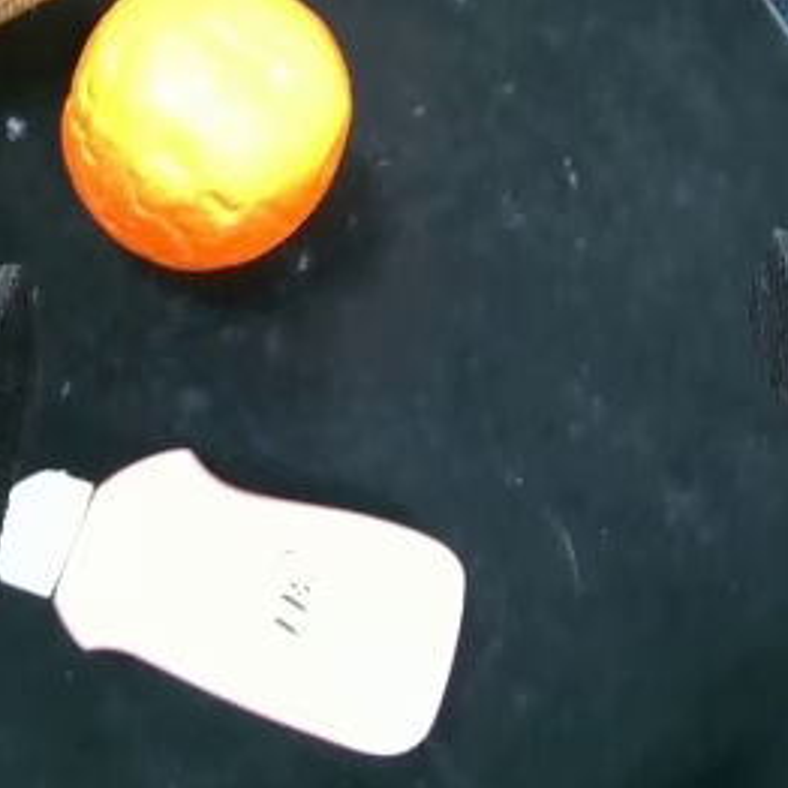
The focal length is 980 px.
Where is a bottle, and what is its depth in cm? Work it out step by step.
Location: (245, 600)
Opposite edges: (195, 683), (262, 497)
Apparent size = sqrt((262 - 195)^2 + (683 - 497)^2) = 198 px
Real size ≈ 4.5 cm
Depth = focal length * real size / apparent size = 980 * 4.5 / 198 = 22.3 cm
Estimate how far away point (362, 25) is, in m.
0.32
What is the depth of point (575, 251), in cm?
31.6
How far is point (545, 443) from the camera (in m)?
0.29
